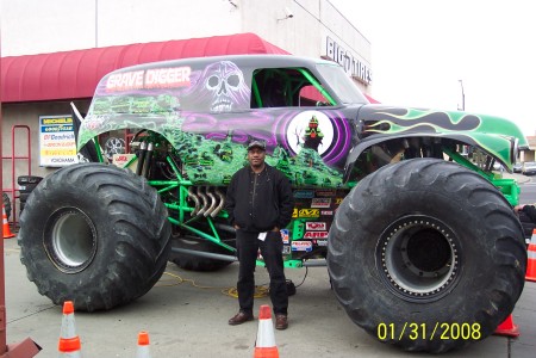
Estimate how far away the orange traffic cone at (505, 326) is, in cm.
482.0
